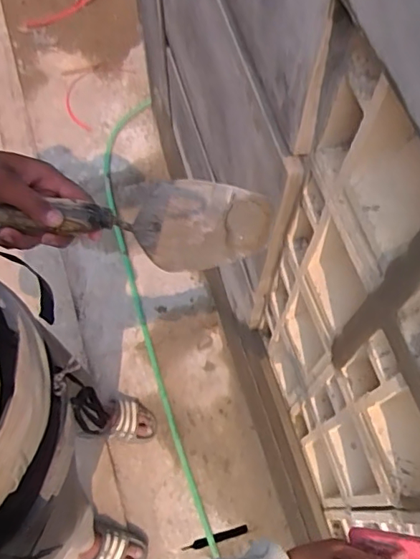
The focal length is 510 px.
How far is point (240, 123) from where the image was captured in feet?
2.62

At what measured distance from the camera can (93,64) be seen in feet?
7.76

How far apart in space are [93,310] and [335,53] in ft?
4.62

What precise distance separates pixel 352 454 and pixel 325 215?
1.289 feet

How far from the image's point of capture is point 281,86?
588 mm

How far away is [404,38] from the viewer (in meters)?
0.35

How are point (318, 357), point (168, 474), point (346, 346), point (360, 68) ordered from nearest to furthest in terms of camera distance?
point (360, 68) → point (346, 346) → point (318, 357) → point (168, 474)

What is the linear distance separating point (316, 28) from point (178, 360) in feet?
4.21

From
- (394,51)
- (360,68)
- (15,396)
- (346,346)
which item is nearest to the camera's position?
(394,51)

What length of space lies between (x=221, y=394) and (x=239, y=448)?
0.18m

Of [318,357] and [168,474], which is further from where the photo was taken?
[168,474]

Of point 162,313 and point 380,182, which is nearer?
point 380,182

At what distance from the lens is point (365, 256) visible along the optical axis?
0.54 metres

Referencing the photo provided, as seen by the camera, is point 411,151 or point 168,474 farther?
point 168,474

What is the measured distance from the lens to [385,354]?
0.57 metres

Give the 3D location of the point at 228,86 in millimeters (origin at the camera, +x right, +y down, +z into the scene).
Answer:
(29, -299, 825)

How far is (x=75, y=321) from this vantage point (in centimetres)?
163.5

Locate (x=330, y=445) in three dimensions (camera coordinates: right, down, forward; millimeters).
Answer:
(199, 277, 825)

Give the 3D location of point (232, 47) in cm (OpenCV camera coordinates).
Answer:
(3.1, -32.3, 74.5)

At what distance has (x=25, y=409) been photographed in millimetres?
422

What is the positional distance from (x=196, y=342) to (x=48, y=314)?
1097 millimetres

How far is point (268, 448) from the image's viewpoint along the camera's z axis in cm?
149.9

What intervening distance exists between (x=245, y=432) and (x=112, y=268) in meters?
0.76
